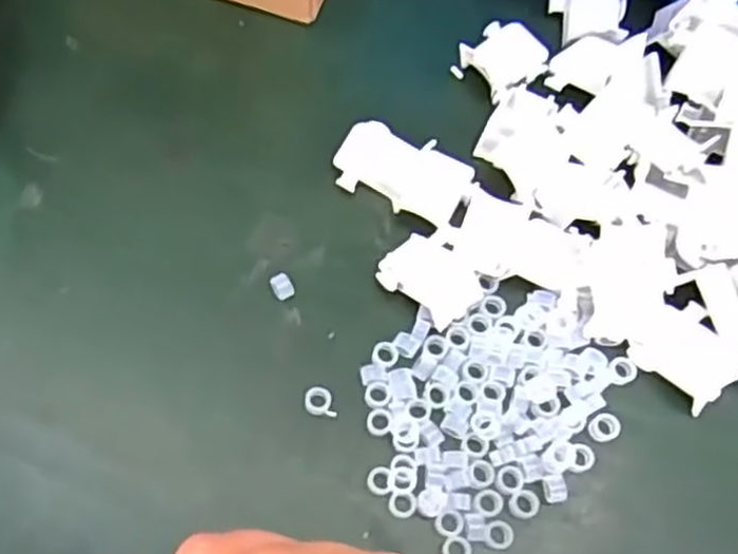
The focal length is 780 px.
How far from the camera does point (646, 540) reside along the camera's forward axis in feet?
0.851

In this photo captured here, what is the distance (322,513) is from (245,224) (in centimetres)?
10.9

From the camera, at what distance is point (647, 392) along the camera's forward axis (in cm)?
27.5

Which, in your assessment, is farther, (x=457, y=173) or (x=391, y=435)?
(x=457, y=173)

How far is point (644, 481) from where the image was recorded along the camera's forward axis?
0.266 meters

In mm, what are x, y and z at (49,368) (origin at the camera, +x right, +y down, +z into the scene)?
(-114, 33, 266)

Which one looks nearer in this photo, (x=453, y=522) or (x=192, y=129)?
(x=453, y=522)

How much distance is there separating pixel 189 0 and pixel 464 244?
16.1 cm

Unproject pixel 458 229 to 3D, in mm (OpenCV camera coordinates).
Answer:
(32, -17, 288)

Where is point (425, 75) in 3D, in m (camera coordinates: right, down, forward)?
(0.023, -0.083, 0.325)

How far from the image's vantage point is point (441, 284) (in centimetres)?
28.2

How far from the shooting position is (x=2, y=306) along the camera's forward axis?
274 millimetres

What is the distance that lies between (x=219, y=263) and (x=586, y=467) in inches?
5.70

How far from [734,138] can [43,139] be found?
0.260 meters

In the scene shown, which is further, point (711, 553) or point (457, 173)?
point (457, 173)

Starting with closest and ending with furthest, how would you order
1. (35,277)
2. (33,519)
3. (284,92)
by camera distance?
1. (33,519)
2. (35,277)
3. (284,92)

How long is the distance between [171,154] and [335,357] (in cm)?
10.6

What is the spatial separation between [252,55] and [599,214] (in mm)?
152

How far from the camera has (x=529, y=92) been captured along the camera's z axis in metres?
0.313

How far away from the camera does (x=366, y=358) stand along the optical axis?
0.896ft

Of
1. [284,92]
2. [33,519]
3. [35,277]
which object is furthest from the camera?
[284,92]

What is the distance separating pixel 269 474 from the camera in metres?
0.257

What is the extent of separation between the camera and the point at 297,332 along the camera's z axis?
0.910 feet
